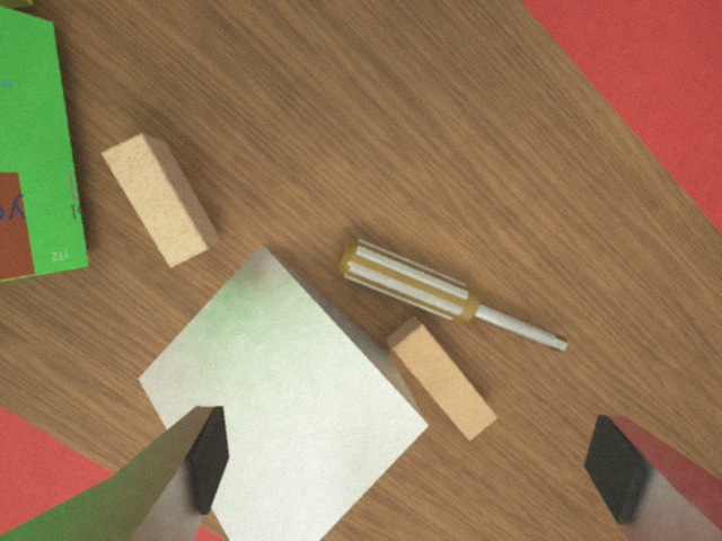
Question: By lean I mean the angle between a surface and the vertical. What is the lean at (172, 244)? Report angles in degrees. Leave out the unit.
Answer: 90

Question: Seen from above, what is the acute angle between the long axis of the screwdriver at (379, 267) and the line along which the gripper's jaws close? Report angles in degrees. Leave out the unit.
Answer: 22

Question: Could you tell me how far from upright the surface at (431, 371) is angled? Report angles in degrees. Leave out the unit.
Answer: 90

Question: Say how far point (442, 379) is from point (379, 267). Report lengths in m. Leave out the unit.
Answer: 0.073

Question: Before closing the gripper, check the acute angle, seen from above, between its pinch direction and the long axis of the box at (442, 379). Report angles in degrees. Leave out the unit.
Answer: 50

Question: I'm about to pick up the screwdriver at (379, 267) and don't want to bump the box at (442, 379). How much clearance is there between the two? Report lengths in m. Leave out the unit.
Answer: 0.007

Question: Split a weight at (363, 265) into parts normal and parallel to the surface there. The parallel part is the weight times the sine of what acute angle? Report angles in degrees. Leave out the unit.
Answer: 8

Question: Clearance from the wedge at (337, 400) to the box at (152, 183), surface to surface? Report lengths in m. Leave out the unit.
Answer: 0.016

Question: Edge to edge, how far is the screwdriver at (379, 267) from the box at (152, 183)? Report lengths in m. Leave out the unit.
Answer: 0.061

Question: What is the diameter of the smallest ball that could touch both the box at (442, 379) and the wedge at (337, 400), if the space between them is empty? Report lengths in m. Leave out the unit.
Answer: 0.004

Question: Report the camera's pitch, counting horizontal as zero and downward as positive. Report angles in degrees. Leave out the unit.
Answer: 77

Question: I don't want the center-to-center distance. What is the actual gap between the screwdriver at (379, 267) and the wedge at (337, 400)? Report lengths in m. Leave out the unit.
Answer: 0.016

